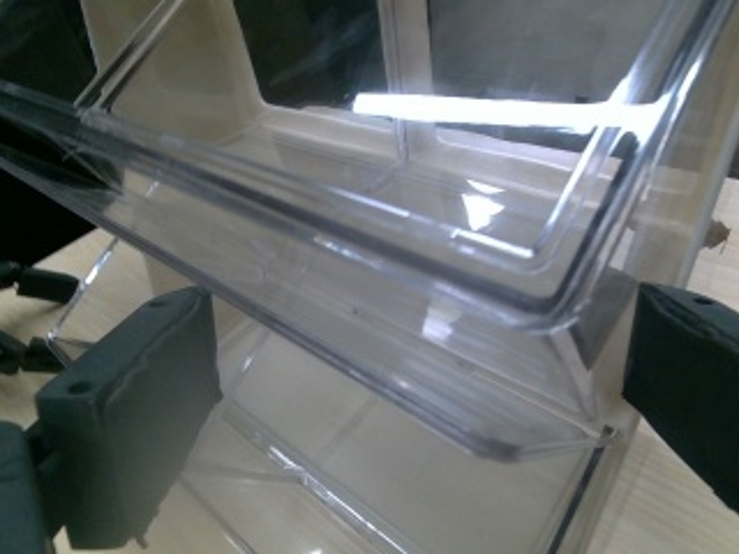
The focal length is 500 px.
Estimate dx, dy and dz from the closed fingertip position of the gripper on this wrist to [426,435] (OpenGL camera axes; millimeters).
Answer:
(20, -80, -163)

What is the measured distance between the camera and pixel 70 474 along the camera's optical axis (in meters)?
0.066

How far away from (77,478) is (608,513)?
23.7 centimetres

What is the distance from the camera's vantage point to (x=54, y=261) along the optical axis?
1.595ft

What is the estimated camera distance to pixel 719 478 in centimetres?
7.4

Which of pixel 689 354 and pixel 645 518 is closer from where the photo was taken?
pixel 689 354

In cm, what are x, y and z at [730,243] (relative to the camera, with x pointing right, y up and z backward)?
(26.0, 2.4, -35.4)

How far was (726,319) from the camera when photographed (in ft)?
0.254

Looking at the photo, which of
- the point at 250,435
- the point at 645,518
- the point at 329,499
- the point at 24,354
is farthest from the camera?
the point at 24,354

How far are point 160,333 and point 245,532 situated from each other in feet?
0.711

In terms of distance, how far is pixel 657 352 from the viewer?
8.5 cm

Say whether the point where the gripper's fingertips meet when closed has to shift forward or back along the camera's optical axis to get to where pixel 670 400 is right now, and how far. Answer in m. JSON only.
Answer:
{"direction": "back", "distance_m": 0.029}

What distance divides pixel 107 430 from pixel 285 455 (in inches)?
9.14

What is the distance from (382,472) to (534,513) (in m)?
0.077

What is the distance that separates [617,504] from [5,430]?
0.251m

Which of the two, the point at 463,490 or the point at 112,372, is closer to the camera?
the point at 112,372

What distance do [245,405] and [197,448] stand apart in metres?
0.037

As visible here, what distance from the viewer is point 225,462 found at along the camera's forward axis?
286 mm

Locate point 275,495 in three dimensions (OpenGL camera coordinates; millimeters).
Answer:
(-49, -115, -266)

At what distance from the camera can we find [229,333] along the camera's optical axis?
0.363 m

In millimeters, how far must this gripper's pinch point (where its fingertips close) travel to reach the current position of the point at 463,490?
173

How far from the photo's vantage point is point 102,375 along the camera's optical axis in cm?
6.7

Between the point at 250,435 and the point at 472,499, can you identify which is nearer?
the point at 472,499

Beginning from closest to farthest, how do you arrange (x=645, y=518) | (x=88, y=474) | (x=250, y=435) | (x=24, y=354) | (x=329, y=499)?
(x=88, y=474)
(x=645, y=518)
(x=329, y=499)
(x=250, y=435)
(x=24, y=354)

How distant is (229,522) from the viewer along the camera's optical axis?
259mm

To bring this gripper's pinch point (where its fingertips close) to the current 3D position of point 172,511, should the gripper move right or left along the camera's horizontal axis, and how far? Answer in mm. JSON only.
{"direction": "left", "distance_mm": 116}

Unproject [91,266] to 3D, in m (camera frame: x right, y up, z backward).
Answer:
(-0.254, 0.010, -0.462)
